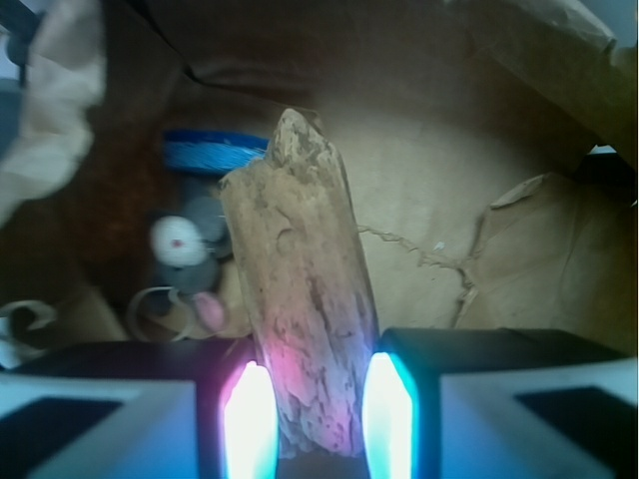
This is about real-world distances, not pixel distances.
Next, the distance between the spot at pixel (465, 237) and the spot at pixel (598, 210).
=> 67 millimeters
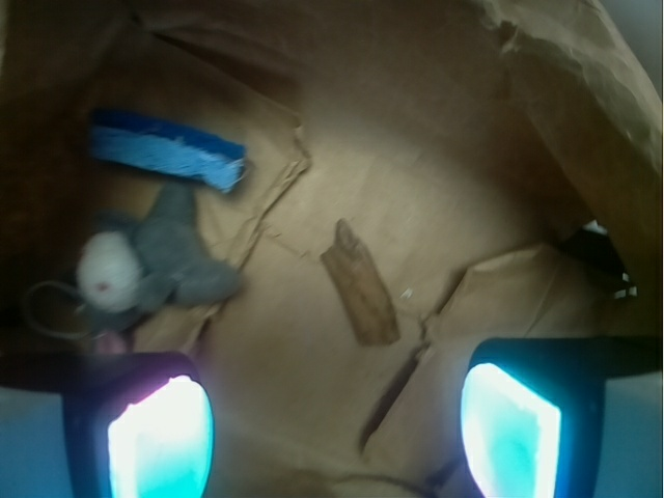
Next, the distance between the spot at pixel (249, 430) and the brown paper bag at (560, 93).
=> 184 millimeters
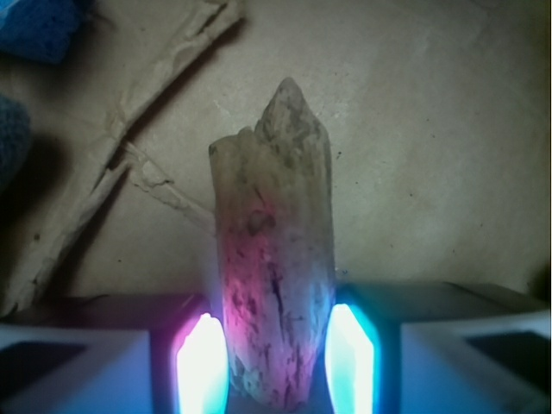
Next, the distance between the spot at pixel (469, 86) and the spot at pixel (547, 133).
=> 29 millimeters
